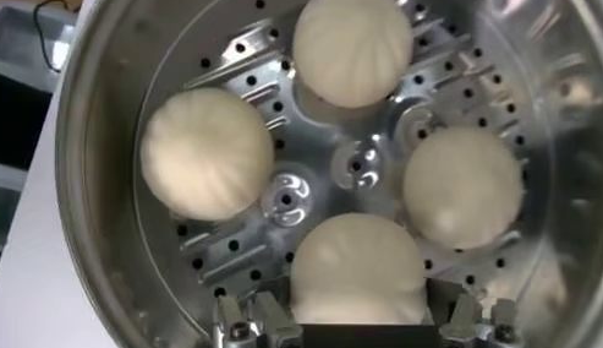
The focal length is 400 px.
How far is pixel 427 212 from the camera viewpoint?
0.233 metres

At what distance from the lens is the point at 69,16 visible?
0.985m

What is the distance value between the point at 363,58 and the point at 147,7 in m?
0.121

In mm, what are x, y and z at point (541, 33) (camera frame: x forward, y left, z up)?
(236, -148, 86)

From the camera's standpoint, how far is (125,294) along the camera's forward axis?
19.8 centimetres

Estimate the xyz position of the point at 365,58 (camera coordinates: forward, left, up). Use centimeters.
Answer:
(23.0, -3.7, 6.6)

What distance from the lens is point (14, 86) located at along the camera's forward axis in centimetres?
82.8

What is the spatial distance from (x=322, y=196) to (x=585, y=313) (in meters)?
0.160

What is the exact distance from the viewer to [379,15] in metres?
0.228

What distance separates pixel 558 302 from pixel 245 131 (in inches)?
7.67

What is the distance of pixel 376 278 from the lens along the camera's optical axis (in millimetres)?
203

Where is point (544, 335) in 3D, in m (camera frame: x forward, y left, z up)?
(0.191, -0.126, -0.083)

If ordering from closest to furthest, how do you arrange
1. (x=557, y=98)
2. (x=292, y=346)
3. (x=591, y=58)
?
1. (x=292, y=346)
2. (x=591, y=58)
3. (x=557, y=98)

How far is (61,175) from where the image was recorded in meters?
0.191

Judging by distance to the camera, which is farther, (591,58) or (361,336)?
(591,58)

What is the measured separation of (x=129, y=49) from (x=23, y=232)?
278 millimetres

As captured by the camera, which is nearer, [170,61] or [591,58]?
[591,58]

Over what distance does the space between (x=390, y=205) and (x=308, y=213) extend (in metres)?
0.054

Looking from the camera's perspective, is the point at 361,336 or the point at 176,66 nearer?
the point at 361,336

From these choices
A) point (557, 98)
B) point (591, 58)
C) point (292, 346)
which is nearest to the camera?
point (292, 346)

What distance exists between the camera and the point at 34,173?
1.364ft

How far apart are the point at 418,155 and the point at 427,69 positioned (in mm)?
66

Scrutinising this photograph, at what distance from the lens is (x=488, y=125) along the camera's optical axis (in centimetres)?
26.3
